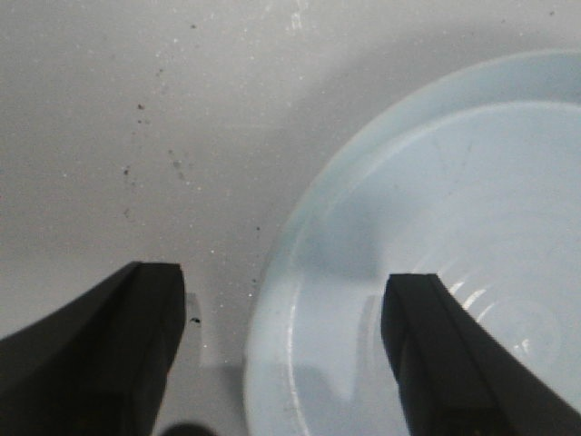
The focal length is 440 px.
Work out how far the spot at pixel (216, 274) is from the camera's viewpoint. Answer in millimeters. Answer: 144 millimeters
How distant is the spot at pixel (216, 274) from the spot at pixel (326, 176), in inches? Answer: 1.9 inches
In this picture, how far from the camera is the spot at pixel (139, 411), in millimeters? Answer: 76 millimeters
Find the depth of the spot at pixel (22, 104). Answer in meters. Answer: 0.135 meters
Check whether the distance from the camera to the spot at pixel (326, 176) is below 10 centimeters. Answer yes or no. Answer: No
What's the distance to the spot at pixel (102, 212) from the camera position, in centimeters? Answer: 14.0 centimeters
